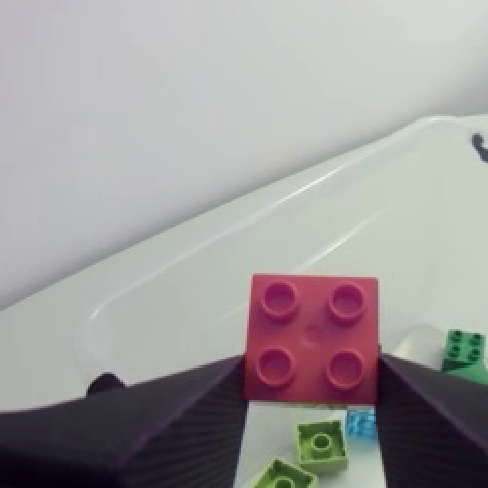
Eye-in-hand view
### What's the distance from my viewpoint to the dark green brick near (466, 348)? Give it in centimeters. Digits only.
33.5

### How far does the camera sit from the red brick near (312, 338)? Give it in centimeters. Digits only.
10.4

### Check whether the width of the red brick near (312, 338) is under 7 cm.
Yes.

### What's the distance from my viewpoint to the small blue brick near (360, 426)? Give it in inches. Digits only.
11.7

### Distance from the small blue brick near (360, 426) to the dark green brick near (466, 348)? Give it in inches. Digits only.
4.2

